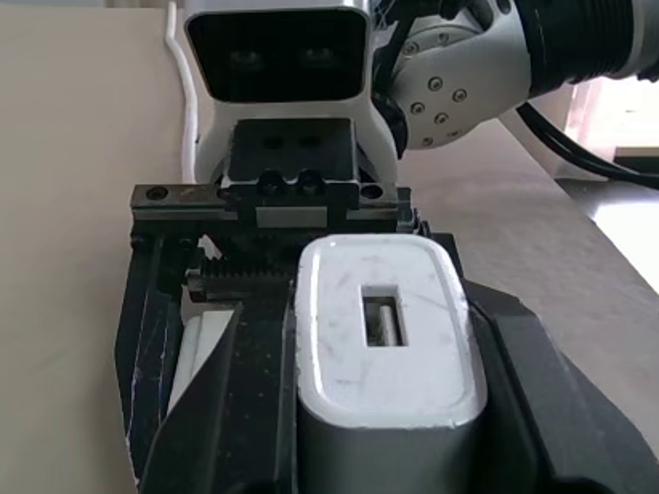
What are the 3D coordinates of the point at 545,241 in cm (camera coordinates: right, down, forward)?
(8.9, -0.2, 26.4)

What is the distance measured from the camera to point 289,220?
0.549 ft

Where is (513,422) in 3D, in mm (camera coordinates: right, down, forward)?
(19, 18, 66)

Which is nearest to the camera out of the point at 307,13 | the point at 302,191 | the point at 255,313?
the point at 255,313

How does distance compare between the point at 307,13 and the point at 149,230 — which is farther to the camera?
the point at 149,230

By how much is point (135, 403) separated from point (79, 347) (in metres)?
0.066

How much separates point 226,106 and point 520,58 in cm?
12.4

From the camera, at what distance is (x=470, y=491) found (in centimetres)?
7.8

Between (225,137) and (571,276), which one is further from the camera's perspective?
(571,276)

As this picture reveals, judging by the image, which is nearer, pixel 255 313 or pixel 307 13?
pixel 255 313

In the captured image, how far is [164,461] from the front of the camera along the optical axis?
2.38 inches

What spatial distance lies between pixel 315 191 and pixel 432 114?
10.3 cm

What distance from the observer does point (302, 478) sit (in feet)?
0.251

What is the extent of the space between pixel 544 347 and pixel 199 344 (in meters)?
0.096

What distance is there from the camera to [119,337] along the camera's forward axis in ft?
0.497

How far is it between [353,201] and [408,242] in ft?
0.228

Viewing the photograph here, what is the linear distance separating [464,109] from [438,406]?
0.199 meters

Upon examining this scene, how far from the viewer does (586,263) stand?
252mm

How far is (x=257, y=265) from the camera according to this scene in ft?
0.581

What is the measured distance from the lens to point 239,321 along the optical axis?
0.264ft

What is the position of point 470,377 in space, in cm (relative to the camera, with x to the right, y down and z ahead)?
(1.6, 1.5, 7.4)

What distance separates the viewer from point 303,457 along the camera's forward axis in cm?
7.4

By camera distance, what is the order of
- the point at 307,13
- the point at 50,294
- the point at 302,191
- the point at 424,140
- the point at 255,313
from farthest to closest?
1. the point at 424,140
2. the point at 50,294
3. the point at 302,191
4. the point at 307,13
5. the point at 255,313
